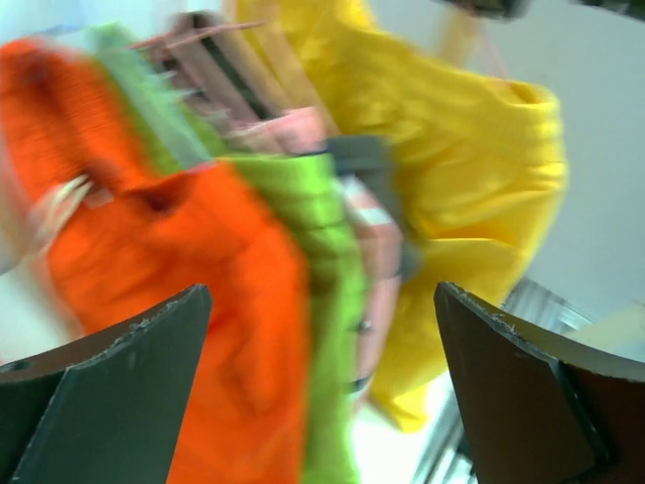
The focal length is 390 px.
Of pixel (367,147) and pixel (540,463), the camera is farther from pixel (367,147).
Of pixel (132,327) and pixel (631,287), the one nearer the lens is pixel (132,327).
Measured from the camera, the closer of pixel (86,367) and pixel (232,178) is pixel (86,367).
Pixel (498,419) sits 9.5 cm from the camera.
